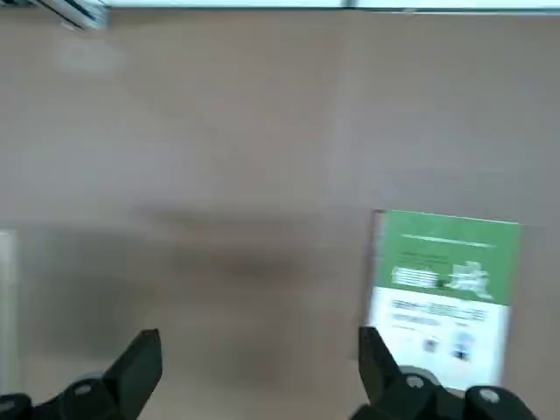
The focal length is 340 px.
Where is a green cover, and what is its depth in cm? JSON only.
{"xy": [436, 254], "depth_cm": 46.9}
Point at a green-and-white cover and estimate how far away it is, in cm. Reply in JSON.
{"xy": [440, 312], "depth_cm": 47.2}
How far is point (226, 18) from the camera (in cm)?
55.4
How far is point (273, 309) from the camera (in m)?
0.56
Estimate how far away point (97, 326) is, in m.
0.61
